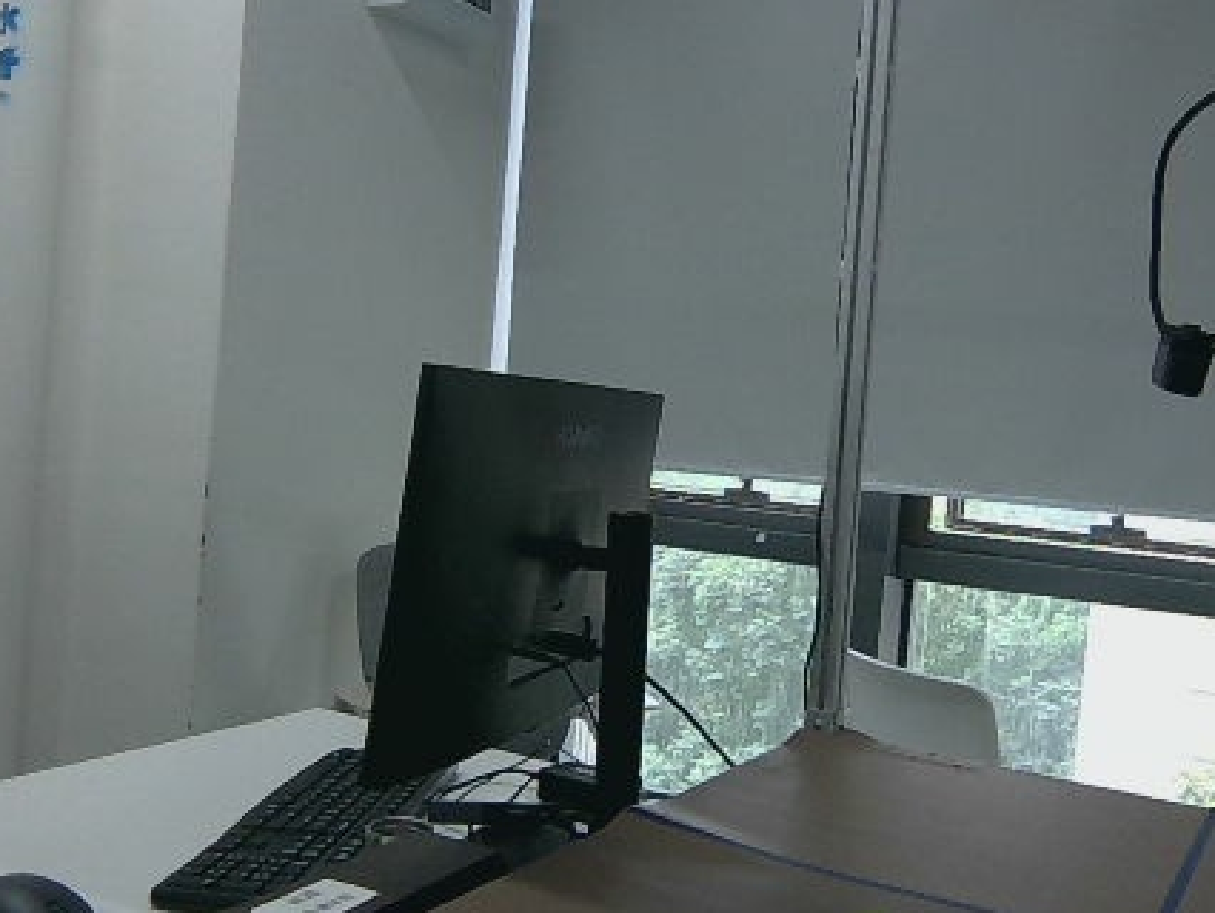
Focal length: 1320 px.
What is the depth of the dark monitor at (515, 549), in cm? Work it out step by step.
Physical size ≈ 31.6 cm
Edge pixels: (502, 746), (528, 376)
Size in pixels = √((528 − 502)² + (746 − 376)²) = 371 px
Distance from the camera = focal length × physical size / size in pixels = 1320 × 31.6 / 371 = 112.4 cm
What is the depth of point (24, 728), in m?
2.354
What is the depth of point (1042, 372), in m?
2.453
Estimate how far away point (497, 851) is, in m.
1.050
